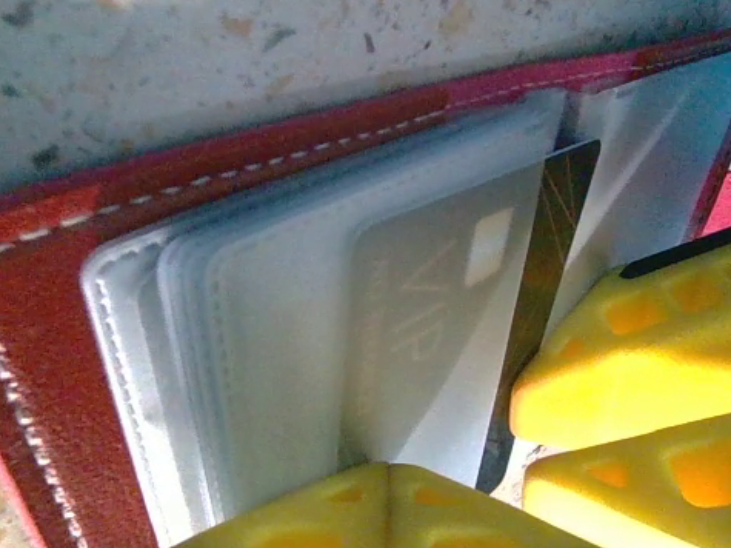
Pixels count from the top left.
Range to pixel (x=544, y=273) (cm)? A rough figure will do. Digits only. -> 10
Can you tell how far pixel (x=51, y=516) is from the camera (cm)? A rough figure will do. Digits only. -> 6
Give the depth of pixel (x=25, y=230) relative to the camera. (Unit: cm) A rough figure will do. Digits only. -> 5
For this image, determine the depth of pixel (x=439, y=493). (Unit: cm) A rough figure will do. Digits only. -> 8
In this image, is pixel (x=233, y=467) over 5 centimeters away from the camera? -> Yes
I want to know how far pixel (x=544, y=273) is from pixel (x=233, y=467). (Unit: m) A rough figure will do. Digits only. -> 0.06
